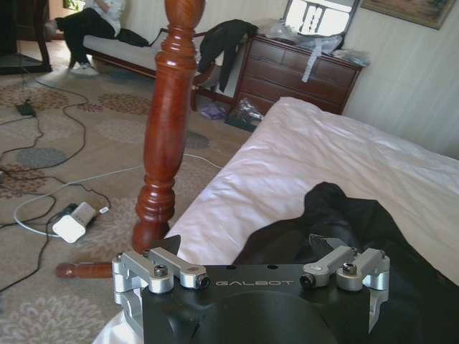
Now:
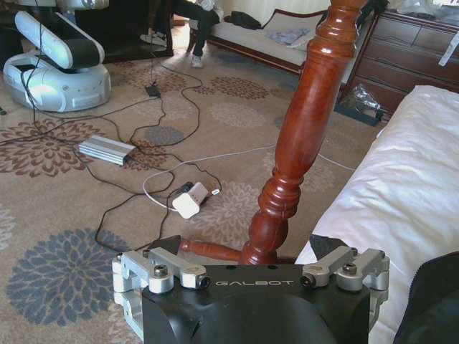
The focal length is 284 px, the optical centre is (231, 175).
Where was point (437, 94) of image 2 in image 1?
[294, 103]
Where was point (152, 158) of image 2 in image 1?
[26, 182]
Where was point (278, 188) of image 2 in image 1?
[152, 193]
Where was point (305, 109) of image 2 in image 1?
[162, 116]
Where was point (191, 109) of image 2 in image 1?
[76, 127]
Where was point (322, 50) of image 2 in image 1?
[167, 63]
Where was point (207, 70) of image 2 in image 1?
[93, 87]
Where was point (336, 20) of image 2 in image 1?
[175, 37]
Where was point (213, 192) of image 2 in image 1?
[101, 210]
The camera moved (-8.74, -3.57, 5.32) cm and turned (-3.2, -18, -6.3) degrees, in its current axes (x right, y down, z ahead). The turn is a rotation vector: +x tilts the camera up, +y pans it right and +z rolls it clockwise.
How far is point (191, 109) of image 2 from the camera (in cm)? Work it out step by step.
In image 1: (76, 127)
Lens distortion: small
Without the rotation = (76, 127) rotated by (3.2, 18, 6.3) degrees = (183, 106)
Shift in x = 183 - 191 = -8 px, too small to triangulate
Depth by eye ≈ 217.8 cm
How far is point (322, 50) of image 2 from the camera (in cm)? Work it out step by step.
In image 1: (167, 63)
Lens distortion: small
Without the rotation = (167, 63) rotated by (3.2, 18, 6.3) degrees = (270, 44)
Shift in x = 270 - 322 = -52 px
Pixels from centre = 270 - 231 = 39 px
Depth = (focal length · move right - pixels from centre · move ahead) / shift = (284 · (-8.74) - 39 · 5.32) / (-52) = (-2482.16 - 207.48) / (-52) = -2689.64 / (-52) = 51.7 cm
